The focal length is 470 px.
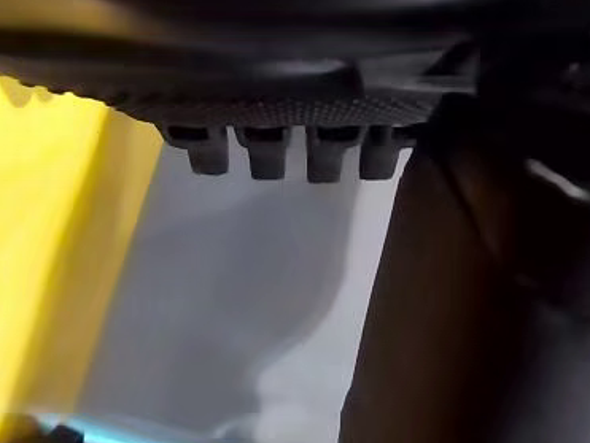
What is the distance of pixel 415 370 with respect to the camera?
2.21 inches

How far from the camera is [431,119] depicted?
67 mm

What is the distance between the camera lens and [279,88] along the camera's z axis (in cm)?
6.3

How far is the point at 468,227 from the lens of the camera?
4.8 centimetres

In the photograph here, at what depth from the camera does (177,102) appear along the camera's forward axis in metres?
0.073

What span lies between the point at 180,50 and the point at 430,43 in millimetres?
27

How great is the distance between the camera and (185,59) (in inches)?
2.15

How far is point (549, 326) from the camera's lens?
0.139 ft

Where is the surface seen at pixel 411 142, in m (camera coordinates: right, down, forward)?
(0.027, -0.019, 0.110)

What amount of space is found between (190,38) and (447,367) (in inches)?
1.76

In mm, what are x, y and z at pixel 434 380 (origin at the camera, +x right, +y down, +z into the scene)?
(15, 17, 53)

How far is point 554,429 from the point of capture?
0.045 metres

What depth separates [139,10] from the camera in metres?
0.048

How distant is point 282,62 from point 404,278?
31 millimetres

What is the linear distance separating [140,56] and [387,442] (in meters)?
0.057

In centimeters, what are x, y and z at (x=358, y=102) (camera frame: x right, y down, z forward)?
(0.9, -1.8, 6.9)
